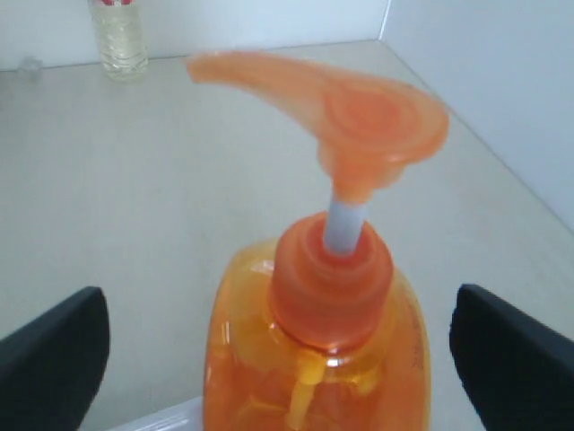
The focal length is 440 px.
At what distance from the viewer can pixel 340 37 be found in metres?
0.76

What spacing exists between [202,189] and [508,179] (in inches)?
14.68

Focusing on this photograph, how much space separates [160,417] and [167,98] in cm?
41.9

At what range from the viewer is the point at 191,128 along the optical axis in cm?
56.1

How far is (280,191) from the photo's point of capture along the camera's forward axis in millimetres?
495

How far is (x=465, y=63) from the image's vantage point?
23.87 inches

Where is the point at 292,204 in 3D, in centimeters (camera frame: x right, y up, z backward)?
(0.8, -0.9, -48.3)

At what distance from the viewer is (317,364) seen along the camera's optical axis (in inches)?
5.29

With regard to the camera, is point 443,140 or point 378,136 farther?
point 443,140

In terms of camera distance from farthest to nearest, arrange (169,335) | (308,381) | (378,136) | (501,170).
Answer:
(501,170)
(169,335)
(308,381)
(378,136)

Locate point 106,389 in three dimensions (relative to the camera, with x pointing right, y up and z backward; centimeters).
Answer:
(-13.1, -14.1, -32.7)

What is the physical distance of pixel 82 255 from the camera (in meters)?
0.41

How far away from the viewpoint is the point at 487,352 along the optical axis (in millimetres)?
93

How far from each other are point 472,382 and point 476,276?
0.37m

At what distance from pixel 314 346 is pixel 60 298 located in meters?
0.32

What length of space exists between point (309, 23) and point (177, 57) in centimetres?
22.0

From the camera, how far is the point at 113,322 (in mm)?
363

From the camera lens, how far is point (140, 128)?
21.66 inches

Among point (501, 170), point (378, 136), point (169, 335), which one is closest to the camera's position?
point (378, 136)

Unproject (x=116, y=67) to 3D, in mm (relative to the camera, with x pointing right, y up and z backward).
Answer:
(-231, 175, -607)

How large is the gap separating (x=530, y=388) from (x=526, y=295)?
39.7 cm

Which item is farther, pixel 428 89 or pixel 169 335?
pixel 428 89

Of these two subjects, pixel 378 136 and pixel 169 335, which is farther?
pixel 169 335
